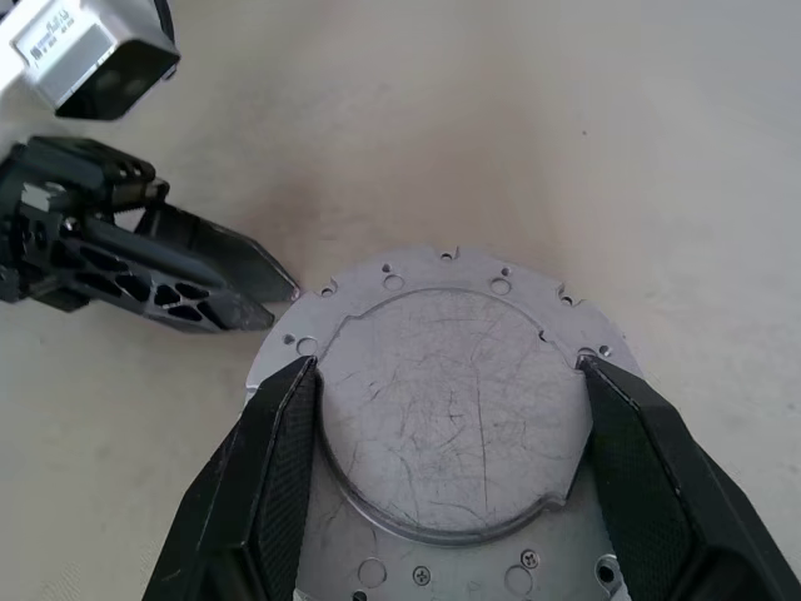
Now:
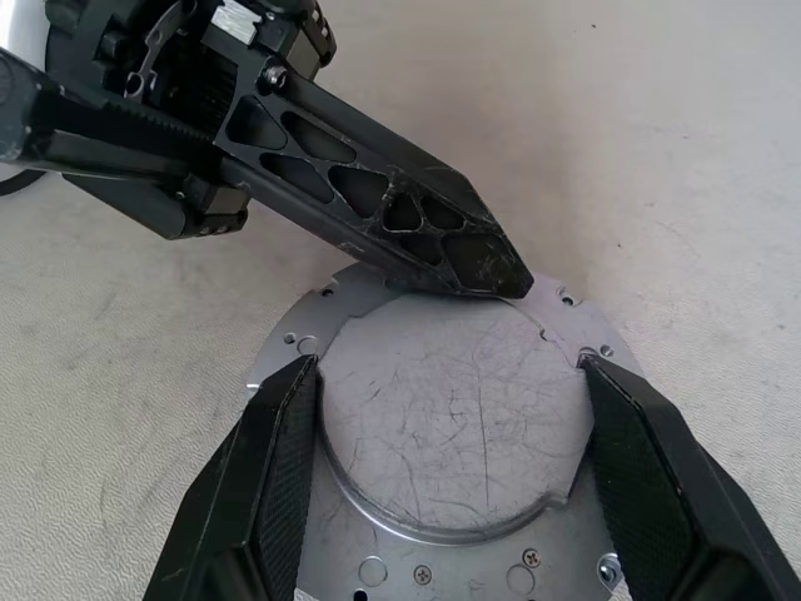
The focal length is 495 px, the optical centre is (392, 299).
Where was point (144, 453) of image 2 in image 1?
hidden
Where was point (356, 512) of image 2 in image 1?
moved
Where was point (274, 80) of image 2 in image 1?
moved
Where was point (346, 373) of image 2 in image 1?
moved
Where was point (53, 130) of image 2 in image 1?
moved
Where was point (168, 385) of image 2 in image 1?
hidden
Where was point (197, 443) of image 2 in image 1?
hidden
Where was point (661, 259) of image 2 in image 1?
[679, 354]
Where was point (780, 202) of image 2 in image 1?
[788, 287]
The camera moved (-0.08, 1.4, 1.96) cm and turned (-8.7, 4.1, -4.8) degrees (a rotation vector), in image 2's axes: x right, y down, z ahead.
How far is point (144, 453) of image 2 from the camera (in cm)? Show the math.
Match in image 1: hidden, so can't triangulate
Estimated depth ≈ 13.7 cm
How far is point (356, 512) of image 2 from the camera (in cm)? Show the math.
Match in image 1: it moved, so can't triangulate
Estimated depth ≈ 9.0 cm
